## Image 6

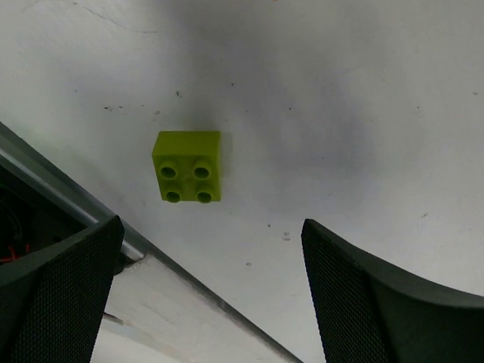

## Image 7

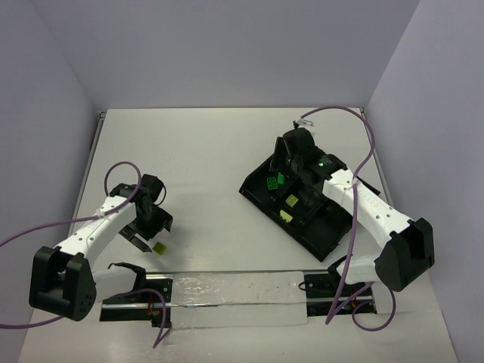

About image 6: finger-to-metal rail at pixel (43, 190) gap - 11.5 cm.
